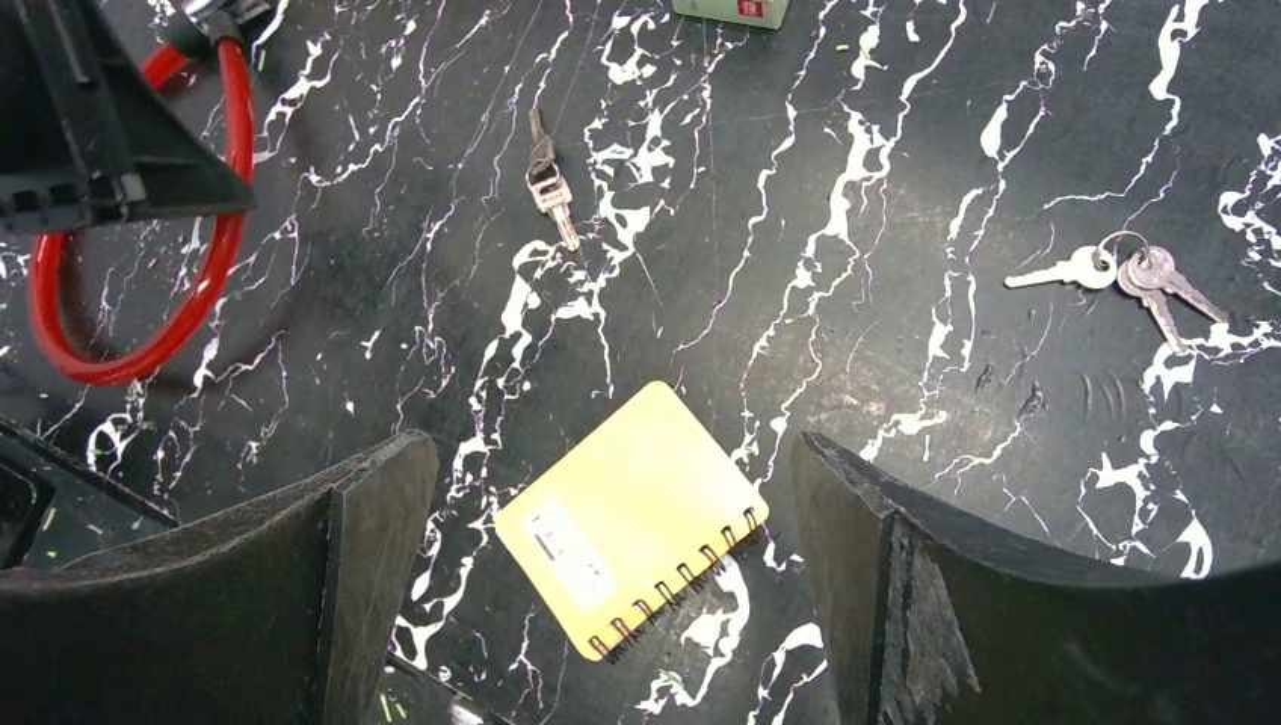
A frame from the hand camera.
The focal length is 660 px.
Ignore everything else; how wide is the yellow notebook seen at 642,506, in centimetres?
Looks like 10.5cm.

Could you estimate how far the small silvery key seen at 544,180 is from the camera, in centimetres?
Approximately 33.5cm.

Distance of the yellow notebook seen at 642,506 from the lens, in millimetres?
Maybe 293mm.

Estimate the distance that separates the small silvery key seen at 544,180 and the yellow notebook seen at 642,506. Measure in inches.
Around 6.7in.

